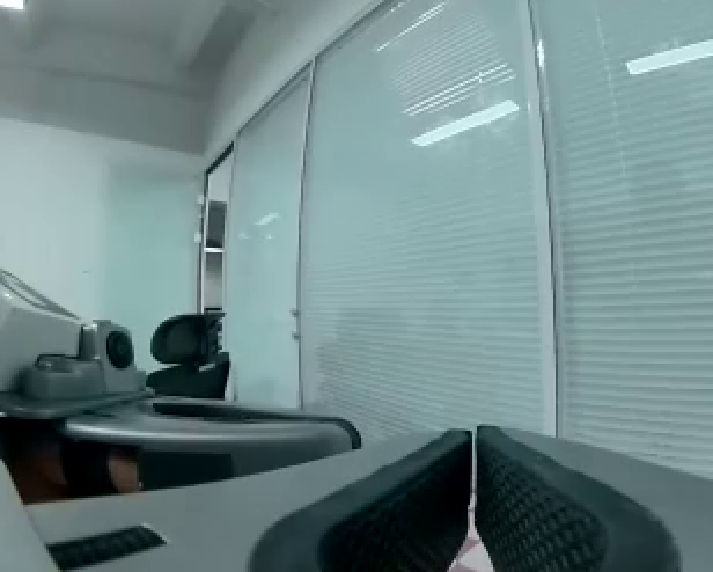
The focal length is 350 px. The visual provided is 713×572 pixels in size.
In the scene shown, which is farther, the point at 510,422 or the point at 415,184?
the point at 415,184

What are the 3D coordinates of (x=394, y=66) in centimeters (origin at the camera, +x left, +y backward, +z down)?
(-9.2, -109.7, -76.2)

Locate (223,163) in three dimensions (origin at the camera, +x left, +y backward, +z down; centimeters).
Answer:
(113.0, -288.9, -97.2)

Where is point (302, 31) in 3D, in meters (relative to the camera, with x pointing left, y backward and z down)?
(0.388, -1.736, -1.378)

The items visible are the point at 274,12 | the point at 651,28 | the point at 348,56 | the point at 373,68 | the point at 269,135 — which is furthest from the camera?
the point at 274,12

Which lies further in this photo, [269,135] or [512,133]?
[269,135]

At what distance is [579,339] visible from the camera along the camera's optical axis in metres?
0.593

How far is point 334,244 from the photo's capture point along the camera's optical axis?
4.306 ft

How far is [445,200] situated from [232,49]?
10.115ft

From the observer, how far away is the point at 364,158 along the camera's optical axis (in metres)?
1.194

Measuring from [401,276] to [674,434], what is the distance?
2.561 ft

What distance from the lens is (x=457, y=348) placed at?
844 mm

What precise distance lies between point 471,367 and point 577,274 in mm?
347

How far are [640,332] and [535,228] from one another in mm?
308

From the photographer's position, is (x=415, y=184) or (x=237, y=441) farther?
(x=415, y=184)

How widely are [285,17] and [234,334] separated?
1986mm

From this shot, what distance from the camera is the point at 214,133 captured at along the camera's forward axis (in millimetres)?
2913

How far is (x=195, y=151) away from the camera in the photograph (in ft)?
10.073

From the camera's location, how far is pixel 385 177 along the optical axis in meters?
1.094

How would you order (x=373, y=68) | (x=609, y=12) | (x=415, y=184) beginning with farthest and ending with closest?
(x=373, y=68), (x=415, y=184), (x=609, y=12)

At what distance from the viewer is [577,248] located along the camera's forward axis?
59.5cm

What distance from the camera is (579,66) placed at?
57.4 cm

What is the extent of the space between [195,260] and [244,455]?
3258 millimetres
